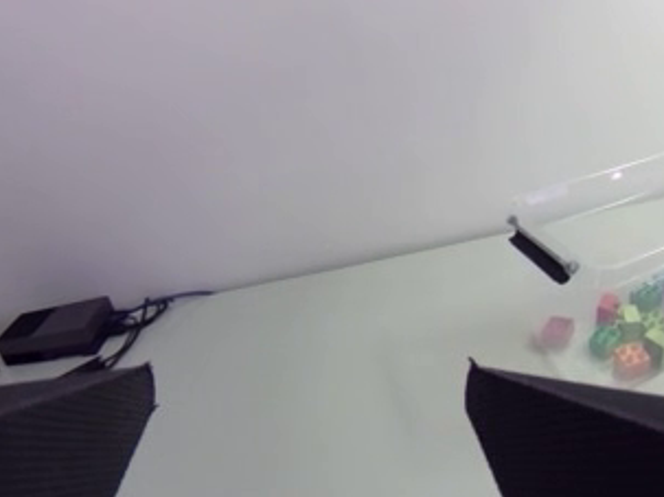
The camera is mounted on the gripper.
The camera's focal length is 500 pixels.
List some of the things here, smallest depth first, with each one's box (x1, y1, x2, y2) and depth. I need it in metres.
- colorful dice: [616, 304, 644, 342], 0.382 m
- colorful dice: [614, 342, 651, 381], 0.432 m
- colorful dice: [589, 324, 622, 361], 0.465 m
- colorful dice: [535, 315, 574, 350], 0.519 m

